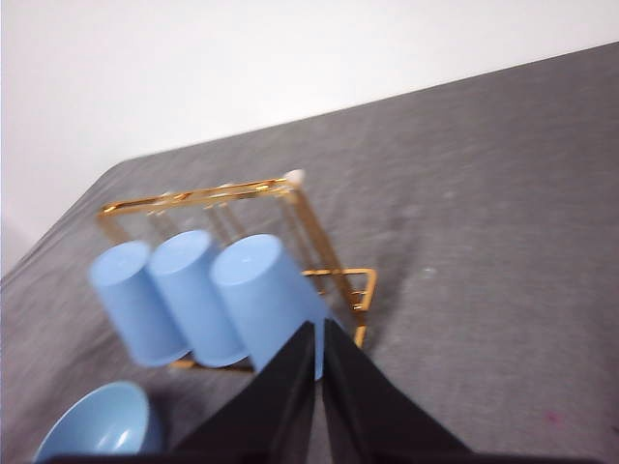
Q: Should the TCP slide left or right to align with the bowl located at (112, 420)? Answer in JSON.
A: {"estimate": "left"}
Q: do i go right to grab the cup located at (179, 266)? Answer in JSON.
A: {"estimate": false}
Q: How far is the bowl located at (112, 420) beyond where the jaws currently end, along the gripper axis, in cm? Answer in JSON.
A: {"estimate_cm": 22.3}
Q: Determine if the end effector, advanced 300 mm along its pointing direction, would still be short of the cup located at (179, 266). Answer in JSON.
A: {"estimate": false}
